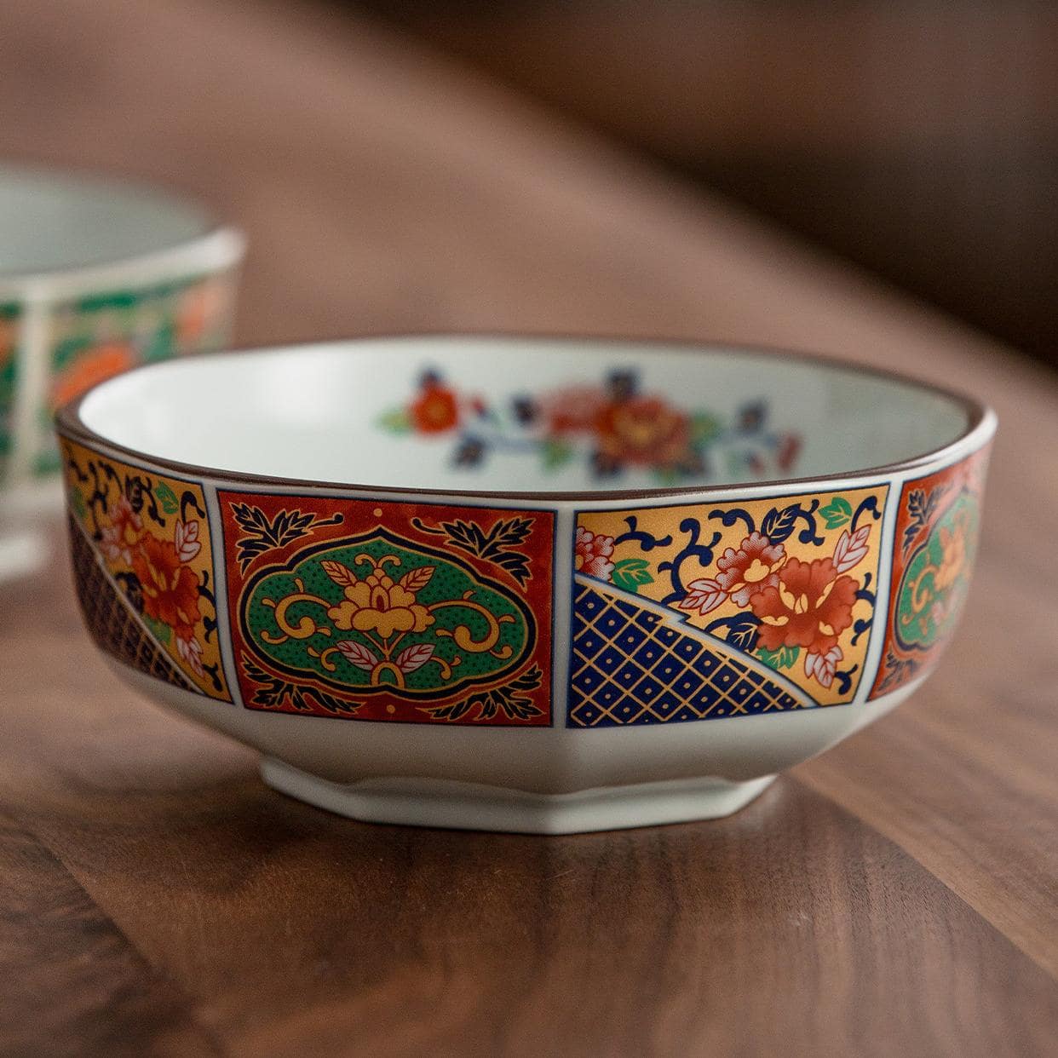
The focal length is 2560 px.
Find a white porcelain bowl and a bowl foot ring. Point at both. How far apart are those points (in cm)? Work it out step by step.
White porcelain bowl: pixel (521, 565), depth ≈ 39.0 cm
Bowl foot ring: pixel (514, 803), depth ≈ 42.4 cm
Gap across the image ≈ 4.0 cm
Depth gap = 42.4 - 39.0 = 3.4 cm
Total distance = sqrt(gap across the image^2 + depth gap^2) = sqrt(4.0^2 + 3.4^2) = 5.2 cm
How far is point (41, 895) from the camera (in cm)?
40.8
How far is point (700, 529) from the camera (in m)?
0.393
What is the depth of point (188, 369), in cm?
48.5
